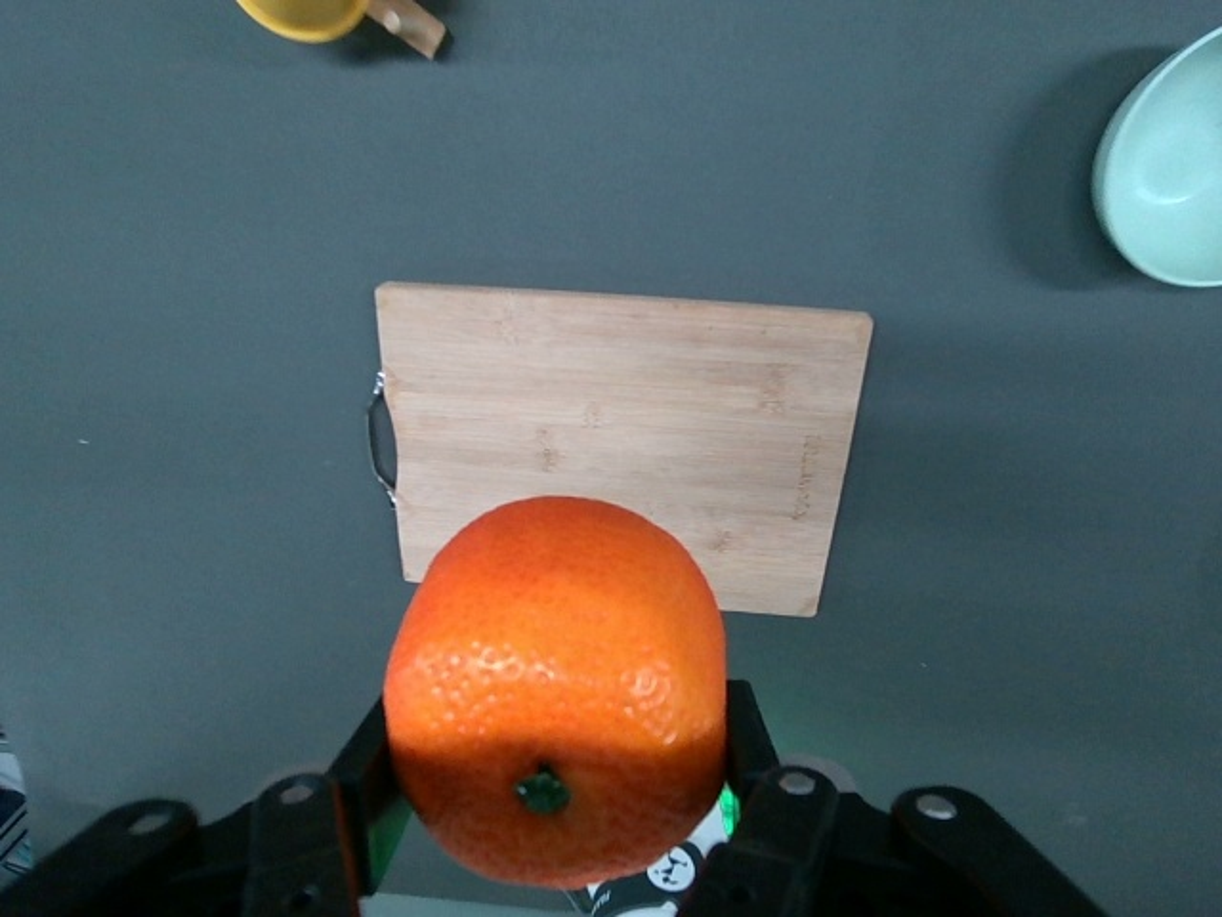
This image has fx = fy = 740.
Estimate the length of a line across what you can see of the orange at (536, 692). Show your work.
True size ≈ 6.1 cm
Edge pixels: (384, 692), (724, 692)
Apparent size = 724 − 384 = 340 px
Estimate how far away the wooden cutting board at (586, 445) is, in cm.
53.1
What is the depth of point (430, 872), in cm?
77.5
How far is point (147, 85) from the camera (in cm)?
46.6
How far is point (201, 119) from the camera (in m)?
0.47
